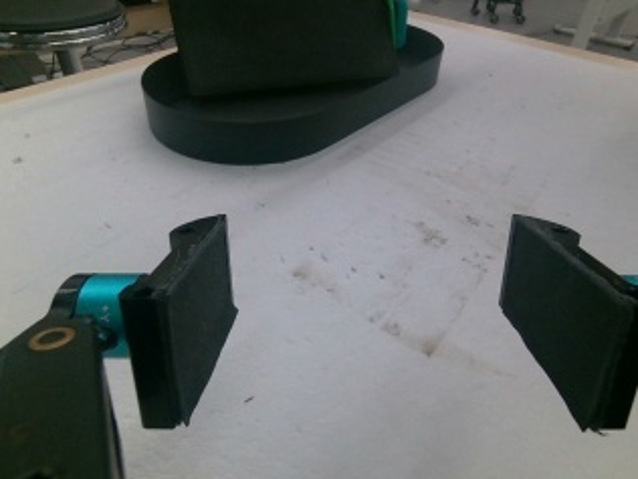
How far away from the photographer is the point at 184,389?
0.256ft

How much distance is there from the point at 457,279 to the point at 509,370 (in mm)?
51

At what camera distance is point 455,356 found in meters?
0.175

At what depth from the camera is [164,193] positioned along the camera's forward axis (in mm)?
254

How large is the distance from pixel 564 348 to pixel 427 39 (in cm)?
41.1

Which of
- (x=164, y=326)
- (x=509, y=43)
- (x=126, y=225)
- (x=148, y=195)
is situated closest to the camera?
(x=164, y=326)

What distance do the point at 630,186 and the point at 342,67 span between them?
237 millimetres

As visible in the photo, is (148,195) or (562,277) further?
(148,195)

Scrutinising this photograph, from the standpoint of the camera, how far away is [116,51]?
219.8cm

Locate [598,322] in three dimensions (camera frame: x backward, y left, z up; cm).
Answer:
(-7.5, -4.9, -1.4)

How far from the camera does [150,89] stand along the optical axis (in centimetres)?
31.6

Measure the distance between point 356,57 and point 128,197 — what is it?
23.4 centimetres

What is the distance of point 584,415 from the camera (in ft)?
0.255

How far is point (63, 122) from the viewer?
1.039 ft

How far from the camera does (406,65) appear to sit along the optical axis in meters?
0.437

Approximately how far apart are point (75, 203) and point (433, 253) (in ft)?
0.644

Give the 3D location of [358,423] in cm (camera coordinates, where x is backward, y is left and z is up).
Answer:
(-15.2, -1.4, -6.4)

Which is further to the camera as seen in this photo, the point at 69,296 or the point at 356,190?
the point at 356,190

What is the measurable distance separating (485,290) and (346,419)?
95 mm

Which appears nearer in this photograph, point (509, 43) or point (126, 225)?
point (126, 225)

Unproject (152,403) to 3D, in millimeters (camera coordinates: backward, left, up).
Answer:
(-76, 29, -28)

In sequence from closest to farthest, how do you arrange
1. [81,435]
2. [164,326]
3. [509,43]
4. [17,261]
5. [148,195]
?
[81,435], [164,326], [17,261], [148,195], [509,43]

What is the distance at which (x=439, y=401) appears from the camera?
6.30 inches
